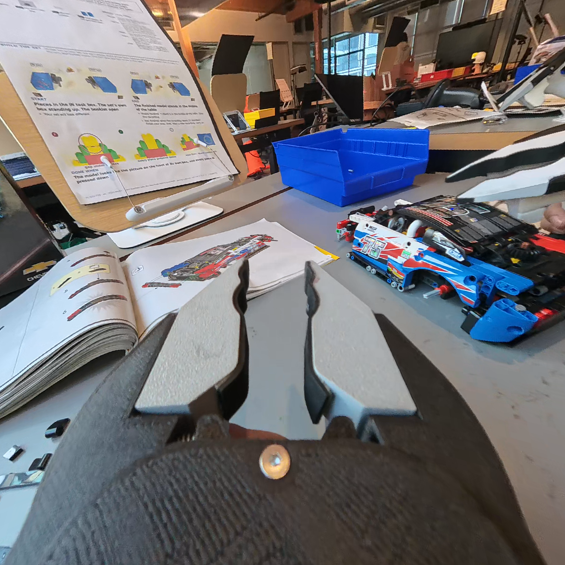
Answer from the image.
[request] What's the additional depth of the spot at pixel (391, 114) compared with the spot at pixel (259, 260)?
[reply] 666mm
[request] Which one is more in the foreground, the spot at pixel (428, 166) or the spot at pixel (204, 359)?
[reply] the spot at pixel (204, 359)
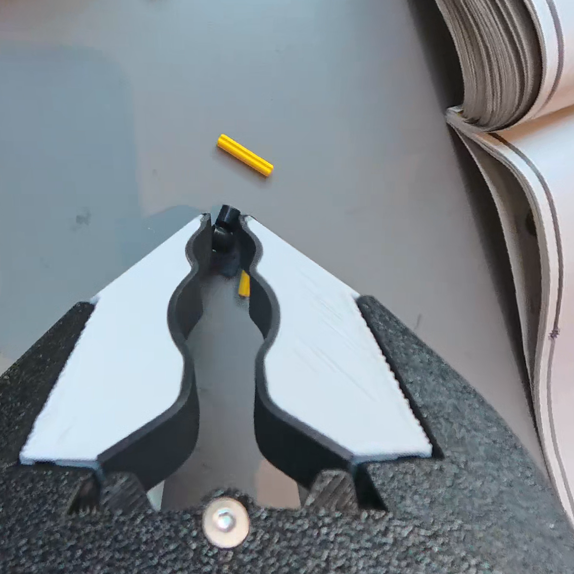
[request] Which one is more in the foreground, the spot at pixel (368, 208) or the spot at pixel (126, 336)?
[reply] the spot at pixel (126, 336)
